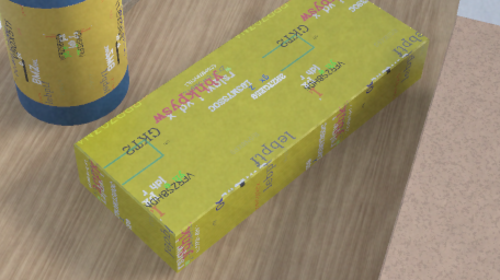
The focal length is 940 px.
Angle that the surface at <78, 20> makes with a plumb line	0 deg
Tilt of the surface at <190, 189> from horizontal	0 deg
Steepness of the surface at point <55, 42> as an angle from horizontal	90 deg
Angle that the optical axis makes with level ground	50 deg
